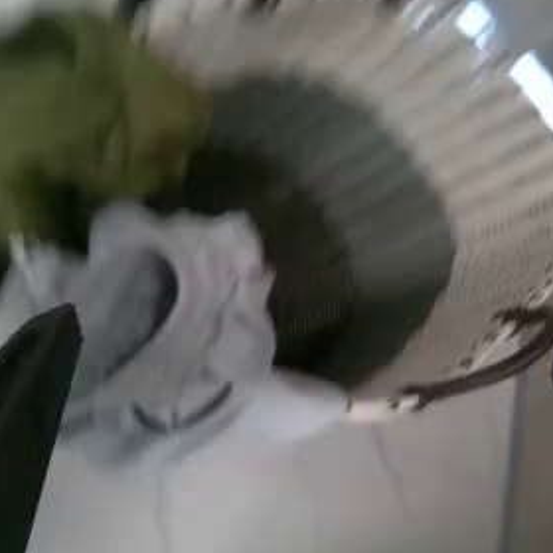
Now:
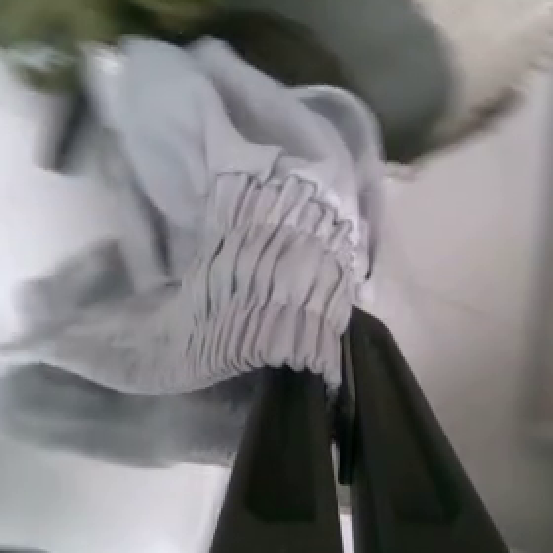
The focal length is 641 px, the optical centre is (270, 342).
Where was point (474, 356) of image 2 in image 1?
[450, 523]
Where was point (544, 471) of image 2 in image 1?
out of view
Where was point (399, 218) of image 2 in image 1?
hidden
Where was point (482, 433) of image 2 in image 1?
out of view
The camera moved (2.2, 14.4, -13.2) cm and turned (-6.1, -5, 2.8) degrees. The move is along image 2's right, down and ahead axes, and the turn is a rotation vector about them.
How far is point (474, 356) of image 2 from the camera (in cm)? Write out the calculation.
Same point in image 1: (450, 523)
Lens distortion: small
Corrected for the turn = (450, 523) rotated by (6.1, 5, -2.8) degrees = (514, 445)
Disparity in y = 445 - 356 = 89 px
Pixels from centre = 445 - 342 = 103 px
Depth = (focal length * move down - pixels from centre * move ahead) / disparity = (641 * 14.4 - 103 * (-13.2)) / 89 = (9230.4 - (-1359.6)) / 89 = 10590 / 89 = 119.0 cm
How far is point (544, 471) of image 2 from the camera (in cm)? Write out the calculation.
Same point in image 1: out of view, so can't triangulate
Depth by eye: about 122.6 cm
